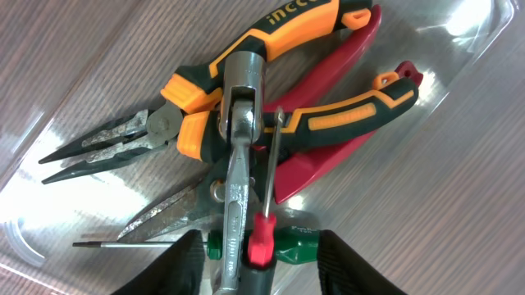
Measured in the wrist cam image, the red-handled screwdriver's vertical distance from the end effector's aim line is 0.8 inches down.
The distance from the camera to the red-handled screwdriver is 4.8 inches.
